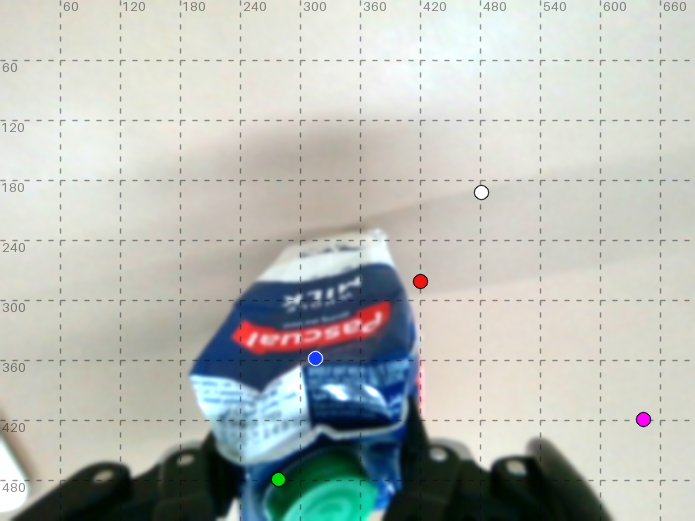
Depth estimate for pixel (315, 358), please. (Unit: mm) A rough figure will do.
113 millimeters
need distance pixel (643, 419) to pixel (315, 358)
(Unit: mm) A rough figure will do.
430 millimeters
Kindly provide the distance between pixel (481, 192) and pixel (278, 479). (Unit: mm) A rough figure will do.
278 millimeters
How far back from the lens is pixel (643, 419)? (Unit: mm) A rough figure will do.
402 millimeters
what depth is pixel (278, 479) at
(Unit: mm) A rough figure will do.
110 millimeters
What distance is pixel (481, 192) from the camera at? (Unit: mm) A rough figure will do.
332 millimeters
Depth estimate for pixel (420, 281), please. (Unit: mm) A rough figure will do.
363 millimeters
